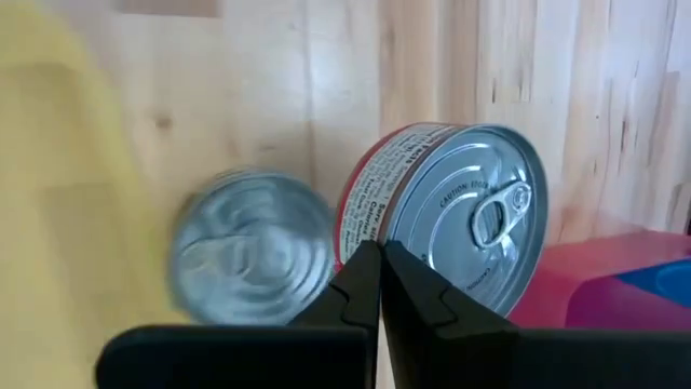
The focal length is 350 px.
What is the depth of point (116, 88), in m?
0.16
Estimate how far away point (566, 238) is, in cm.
31.4
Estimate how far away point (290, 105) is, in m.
0.19
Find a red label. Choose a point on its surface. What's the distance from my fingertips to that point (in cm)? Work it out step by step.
Where the fingertips would meet: at (380, 256), depth ≈ 10.9 cm
Red label: at (380, 186), depth ≈ 11.7 cm
Forward = object depth - fingertip depth = 11.7 - 10.9 = 0.8 cm
Right of the fingertips ≈ 0.1 cm
Down from the fingertips ≈ -2.2 cm
Total distance = sqrt(forward^2 + right^2 + down^2) = sqrt(0.8^2 + 0.1^2 + (-2.2)^2) = 2.3 cm
